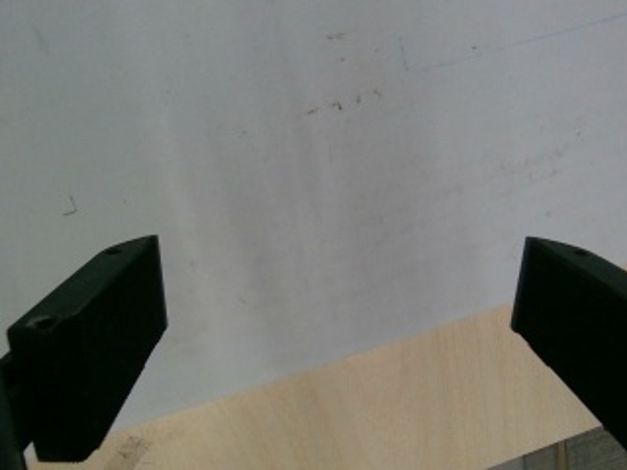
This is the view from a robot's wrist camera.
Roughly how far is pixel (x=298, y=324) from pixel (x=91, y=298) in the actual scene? 5.4 in
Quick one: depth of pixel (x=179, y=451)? 8.0 in
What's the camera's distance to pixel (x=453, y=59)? 7.3 in
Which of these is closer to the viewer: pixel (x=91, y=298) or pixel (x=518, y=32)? pixel (x=91, y=298)
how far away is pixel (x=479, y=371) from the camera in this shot 8.9 in
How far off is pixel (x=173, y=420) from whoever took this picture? 7.8 in
